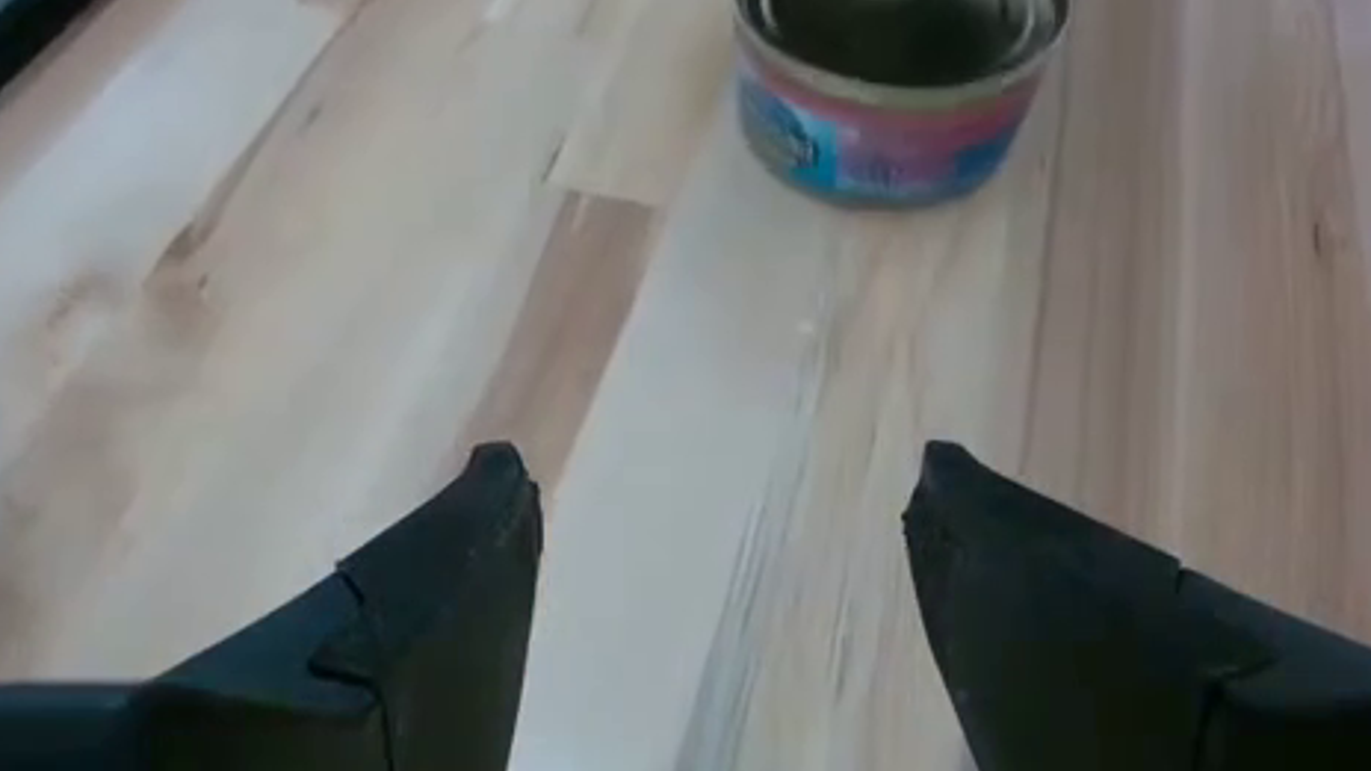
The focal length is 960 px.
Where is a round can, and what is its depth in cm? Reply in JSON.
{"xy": [890, 84], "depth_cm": 24.2}
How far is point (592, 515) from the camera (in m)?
0.214
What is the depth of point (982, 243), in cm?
25.2
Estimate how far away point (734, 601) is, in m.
0.201
